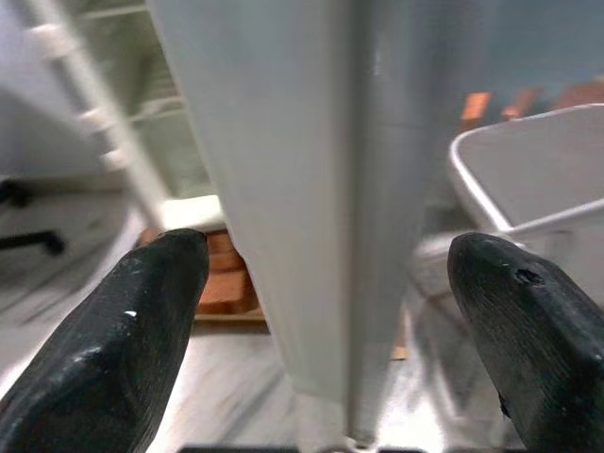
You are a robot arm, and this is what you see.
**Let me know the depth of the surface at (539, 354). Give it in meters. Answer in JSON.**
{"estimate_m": 0.065}

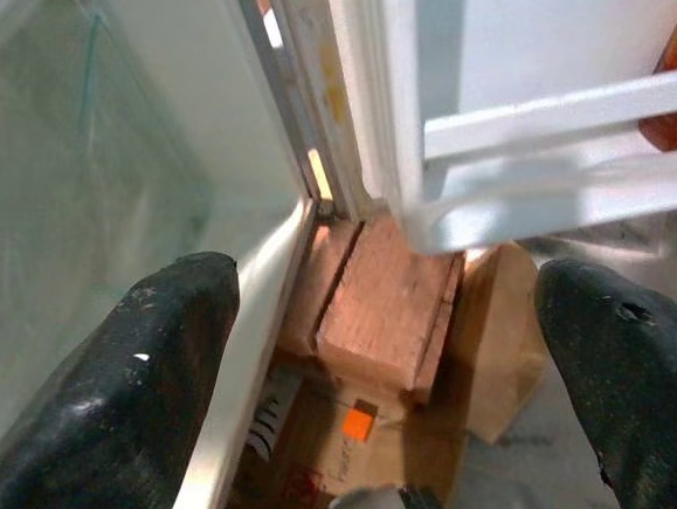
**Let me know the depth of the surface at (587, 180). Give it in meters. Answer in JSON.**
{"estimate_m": 0.310}

